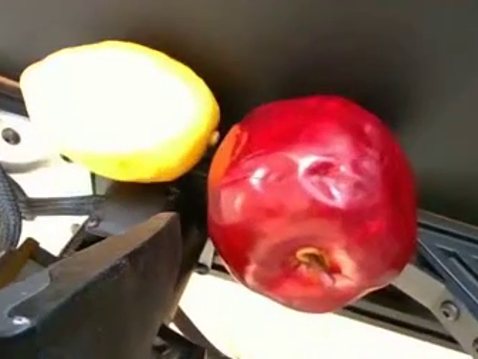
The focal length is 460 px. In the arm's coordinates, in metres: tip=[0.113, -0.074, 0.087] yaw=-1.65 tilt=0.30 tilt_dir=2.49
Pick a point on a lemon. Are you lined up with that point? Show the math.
Lemon: at (121, 109)
Where the gripper would land: (340, 183)
Error right in the picture ≈ -0.084 m
Error up in the picture ≈ -0.005 m, after correcting for the viewing angle (in raw pixels, the point is above the landing spot)
Picture right, in the arm's axes = (cos(yaw), sin(yaw)) = (cos(-1.65), sin(-1.65)) = (-0.079, -0.997)
Picture up, in the arm's axes = (-sin(yaw), cos(yaw)) = (0.997, -0.079)
Move = error right · picture right + error up · picture up = -0.084 · (-0.079, -0.997) + (-0.005) · (0.997, -0.079) = (0.002, 0.084) m
Goal = tip + move = (0.113, -0.074) + (0.002, 0.084) = (0.115, 0.010) m
Distance to move = √(0.002² + 0.084²) = 0.084 m
Lined up (within 0.02 m)? 0.084 ≥ 0.02, so no
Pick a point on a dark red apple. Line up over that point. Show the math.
Dark red apple: at (312, 202)
Where the gripper would land: (340, 183)
Error right in the picture ≈ -0.007 m
Error up in the picture ≈ -0.004 m
Picture right, in the arm's axes = (cos(yaw), sin(yaw)) = (cos(-1.65), sin(-1.65)) = (-0.079, -0.997)
Picture up, in the arm's axes = (-sin(yaw), cos(yaw)) = (0.997, -0.079)
Move = error right · picture right + error up · picture up = -0.007 · (-0.079, -0.997) + (-0.004) · (0.997, -0.079) = (-0.003, 0.007) m
Goal = tip + move = (0.113, -0.074) + (-0.003, 0.007) = (0.110, -0.067) m
Distance to move = √((-0.003)² + 0.007²) = 0.008 m
Lined up already (within 0.02 m)? 0.008 < 0.02, so yes
